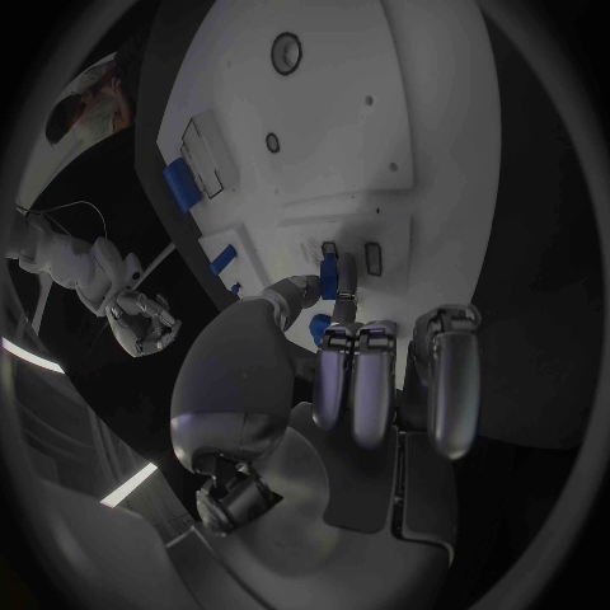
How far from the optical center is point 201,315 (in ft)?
4.409

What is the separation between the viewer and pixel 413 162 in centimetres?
7.4

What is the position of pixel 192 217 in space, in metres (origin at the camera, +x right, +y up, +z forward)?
(-0.235, 0.143, 0.293)

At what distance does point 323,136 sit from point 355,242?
0.205ft

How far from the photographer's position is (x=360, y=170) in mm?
88

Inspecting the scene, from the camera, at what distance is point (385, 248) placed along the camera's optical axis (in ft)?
0.361

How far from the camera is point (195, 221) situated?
298 millimetres

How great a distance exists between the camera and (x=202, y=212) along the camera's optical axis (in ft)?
0.789

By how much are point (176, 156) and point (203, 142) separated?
12.7cm

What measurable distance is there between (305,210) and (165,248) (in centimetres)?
142.9

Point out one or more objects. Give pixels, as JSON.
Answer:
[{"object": "small blue peg", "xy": [328, 275]}]

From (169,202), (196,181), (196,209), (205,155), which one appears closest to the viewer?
(205,155)

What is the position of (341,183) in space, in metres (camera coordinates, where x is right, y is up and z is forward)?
(0.021, 0.062, 0.100)

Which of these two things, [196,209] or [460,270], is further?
[196,209]

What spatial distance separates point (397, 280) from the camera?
12.0cm

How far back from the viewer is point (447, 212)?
0.077 meters

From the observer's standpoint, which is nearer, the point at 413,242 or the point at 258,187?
the point at 413,242

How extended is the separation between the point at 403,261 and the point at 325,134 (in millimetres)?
82
